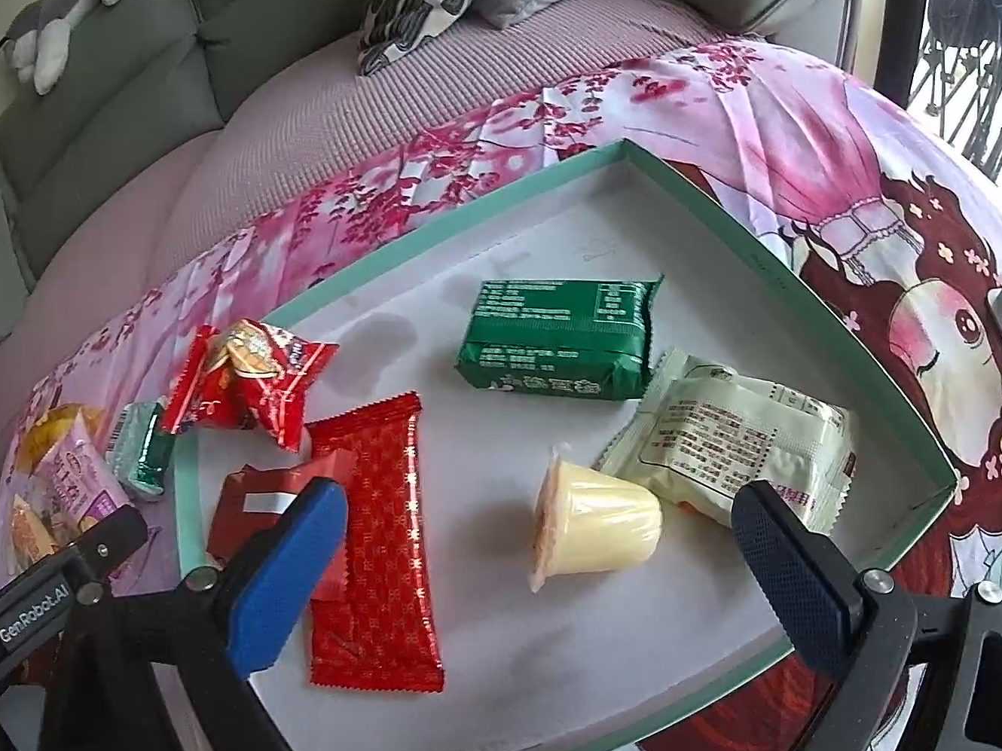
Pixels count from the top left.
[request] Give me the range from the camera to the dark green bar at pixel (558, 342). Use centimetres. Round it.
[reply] 17cm
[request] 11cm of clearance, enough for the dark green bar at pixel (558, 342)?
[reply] yes
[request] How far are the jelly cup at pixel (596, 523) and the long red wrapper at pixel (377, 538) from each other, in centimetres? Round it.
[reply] 9cm
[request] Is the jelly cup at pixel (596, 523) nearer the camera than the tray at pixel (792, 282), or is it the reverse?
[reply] the jelly cup
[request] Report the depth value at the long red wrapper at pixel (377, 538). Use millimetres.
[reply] 158mm
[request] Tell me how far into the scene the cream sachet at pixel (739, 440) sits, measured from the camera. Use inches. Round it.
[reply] 6in
